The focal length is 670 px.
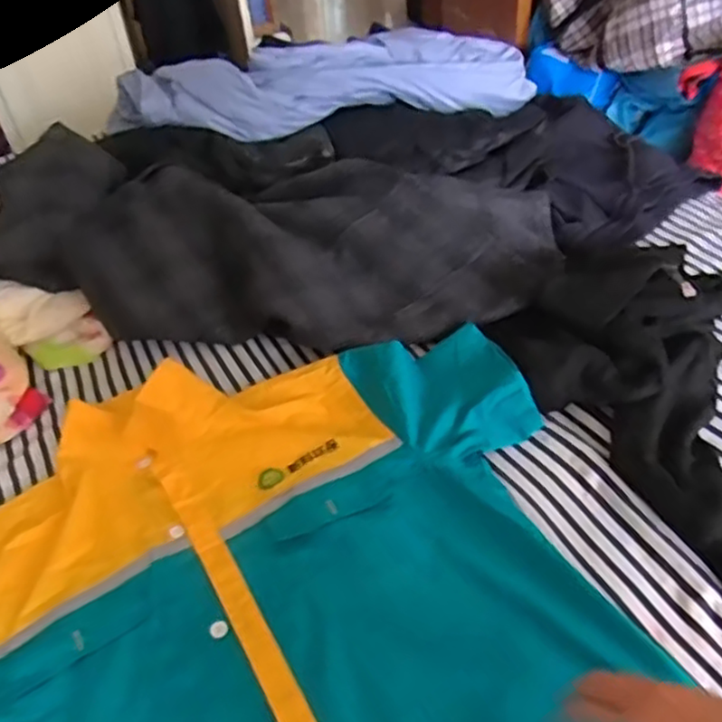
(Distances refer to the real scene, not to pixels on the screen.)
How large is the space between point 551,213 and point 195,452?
60.6 cm

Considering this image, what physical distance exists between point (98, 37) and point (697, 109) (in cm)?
155.5

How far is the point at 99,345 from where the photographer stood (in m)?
0.91

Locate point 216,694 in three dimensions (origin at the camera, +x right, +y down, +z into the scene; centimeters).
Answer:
(-11.9, 27.6, 55.7)

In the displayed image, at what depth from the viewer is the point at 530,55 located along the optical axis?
2.03 m

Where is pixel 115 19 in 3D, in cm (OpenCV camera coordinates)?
(-63.0, -87.6, 172.5)

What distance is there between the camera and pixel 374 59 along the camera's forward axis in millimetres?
1082

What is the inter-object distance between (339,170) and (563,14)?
134.8 cm

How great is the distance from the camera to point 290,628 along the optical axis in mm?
592

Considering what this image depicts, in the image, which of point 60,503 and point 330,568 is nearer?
point 330,568

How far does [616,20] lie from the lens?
175.5 centimetres

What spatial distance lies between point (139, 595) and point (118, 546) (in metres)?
0.07

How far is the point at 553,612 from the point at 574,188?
0.70 metres

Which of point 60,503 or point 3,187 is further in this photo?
point 3,187

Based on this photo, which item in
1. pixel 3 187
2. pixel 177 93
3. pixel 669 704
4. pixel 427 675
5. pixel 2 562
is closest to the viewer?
pixel 669 704

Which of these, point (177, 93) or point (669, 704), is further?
point (177, 93)

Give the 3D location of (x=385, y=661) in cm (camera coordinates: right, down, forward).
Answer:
(2.1, 25.1, 56.2)

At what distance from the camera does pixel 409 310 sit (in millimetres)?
852

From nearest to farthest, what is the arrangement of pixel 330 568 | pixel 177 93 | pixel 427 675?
pixel 427 675 → pixel 330 568 → pixel 177 93

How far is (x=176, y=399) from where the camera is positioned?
2.576 feet

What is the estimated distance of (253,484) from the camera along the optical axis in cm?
71.6

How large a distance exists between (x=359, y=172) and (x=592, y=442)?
531mm

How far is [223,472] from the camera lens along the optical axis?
0.73 meters
